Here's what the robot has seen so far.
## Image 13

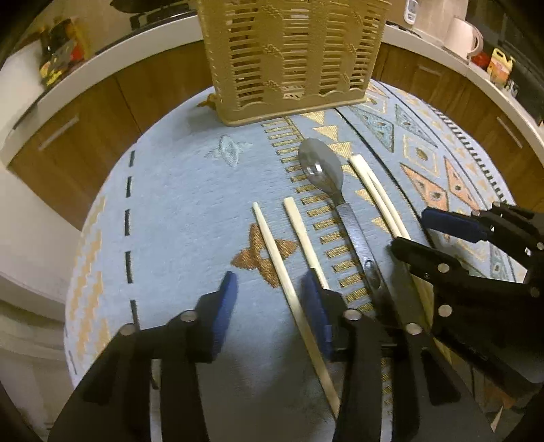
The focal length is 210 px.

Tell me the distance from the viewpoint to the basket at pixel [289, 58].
14.1 centimetres.
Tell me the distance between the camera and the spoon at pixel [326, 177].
15.8 centimetres.
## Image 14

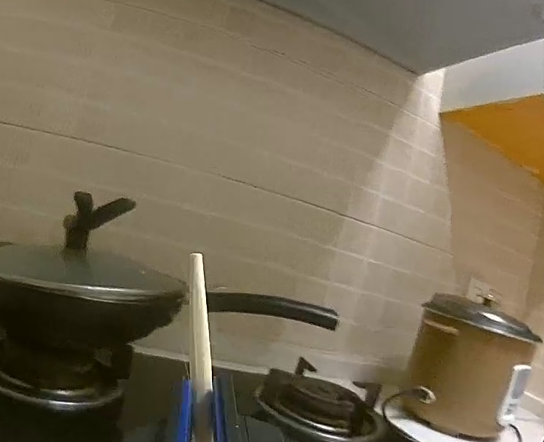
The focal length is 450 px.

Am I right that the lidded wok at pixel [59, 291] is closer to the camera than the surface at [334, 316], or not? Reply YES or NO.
YES.
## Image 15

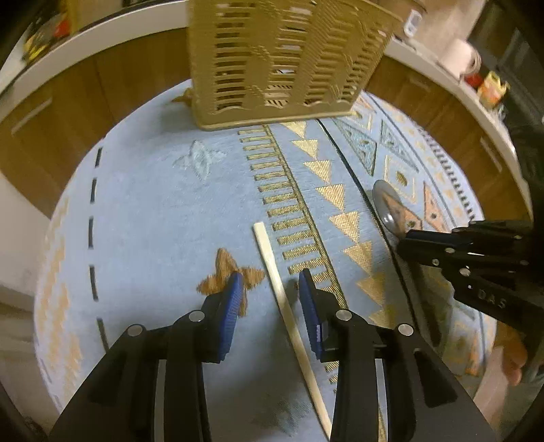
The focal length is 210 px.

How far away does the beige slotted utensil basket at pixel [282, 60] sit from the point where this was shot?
12.7 centimetres.
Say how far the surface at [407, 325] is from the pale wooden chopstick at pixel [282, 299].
8.0 centimetres.
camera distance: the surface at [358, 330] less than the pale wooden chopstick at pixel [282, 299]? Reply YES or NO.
YES.
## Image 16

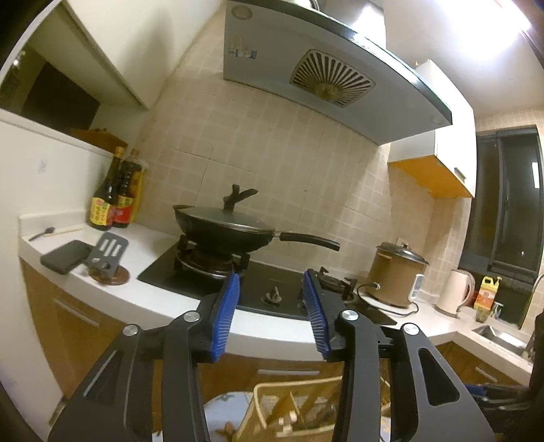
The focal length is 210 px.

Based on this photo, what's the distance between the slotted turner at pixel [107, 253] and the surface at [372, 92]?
95.6 centimetres.
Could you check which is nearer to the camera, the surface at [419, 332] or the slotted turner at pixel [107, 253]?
The surface at [419, 332].
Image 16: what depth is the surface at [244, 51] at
57.8 centimetres.
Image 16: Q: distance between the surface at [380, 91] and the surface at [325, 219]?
63.0 centimetres.
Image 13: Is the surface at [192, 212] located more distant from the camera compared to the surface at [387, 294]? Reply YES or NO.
YES.
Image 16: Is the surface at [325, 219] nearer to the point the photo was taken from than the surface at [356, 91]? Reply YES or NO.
NO.
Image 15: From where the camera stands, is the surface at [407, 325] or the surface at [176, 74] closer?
The surface at [407, 325].
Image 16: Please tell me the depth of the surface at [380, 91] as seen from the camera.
59.1 centimetres.
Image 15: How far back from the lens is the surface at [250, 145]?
17.4 centimetres.
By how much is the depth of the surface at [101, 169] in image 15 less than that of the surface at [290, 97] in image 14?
78.6 centimetres.
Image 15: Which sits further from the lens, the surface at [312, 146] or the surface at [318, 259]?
The surface at [312, 146].
